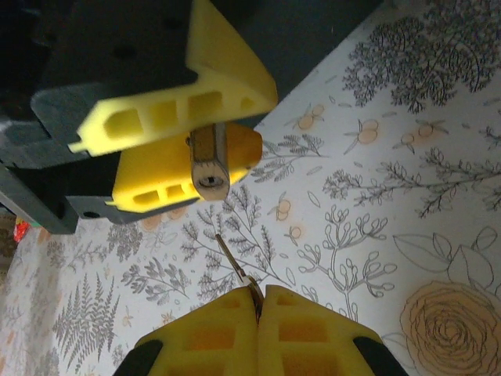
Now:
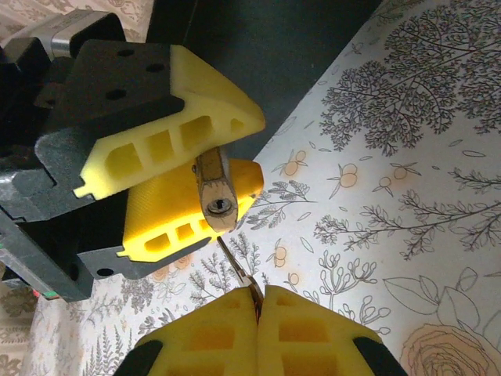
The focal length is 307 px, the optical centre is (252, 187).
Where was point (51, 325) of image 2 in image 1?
[29, 270]
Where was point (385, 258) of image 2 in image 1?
[398, 214]
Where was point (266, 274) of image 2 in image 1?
[266, 227]
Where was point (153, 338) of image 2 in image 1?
on the gripper
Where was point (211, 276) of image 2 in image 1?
[206, 227]
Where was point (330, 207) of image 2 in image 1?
[344, 162]
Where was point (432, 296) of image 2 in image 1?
[444, 254]
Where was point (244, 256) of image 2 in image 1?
[244, 208]
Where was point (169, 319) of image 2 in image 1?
[156, 269]
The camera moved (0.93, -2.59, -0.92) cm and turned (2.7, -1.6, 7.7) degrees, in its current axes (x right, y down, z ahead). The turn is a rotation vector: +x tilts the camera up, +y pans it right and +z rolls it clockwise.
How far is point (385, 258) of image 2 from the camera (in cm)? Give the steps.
Same point in image 1: (398, 214)
Lens distortion: small
Corrected for the turn = (398, 214) rotated by (-2.7, 1.6, -7.7) degrees = (413, 208)
Parallax in y = 208 - 258 = -50 px
Pixels from centre = 208 - 187 = 21 px
Depth = (focal length * move down - pixels from centre * move ahead) / parallax = (307 * (-2.59) - 21 * (-0.92)) / (-50) = (-795.13 - (-19.32)) / (-50) = -775.81 / (-50) = 15.5 cm
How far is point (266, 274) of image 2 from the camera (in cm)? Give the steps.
Same point in image 1: (266, 227)
Lens distortion: small
Corrected for the turn = (266, 227) rotated by (-2.7, 1.6, -7.7) degrees = (281, 239)
Parallax in y = 239 - 274 = -35 px
Pixels from centre = 239 - 187 = 52 px
Depth = (focal length * move down - pixels from centre * move ahead) / parallax = (307 * (-2.59) - 52 * (-0.92)) / (-35) = (-795.13 - (-47.84)) / (-35) = -747.29 / (-35) = 21.4 cm
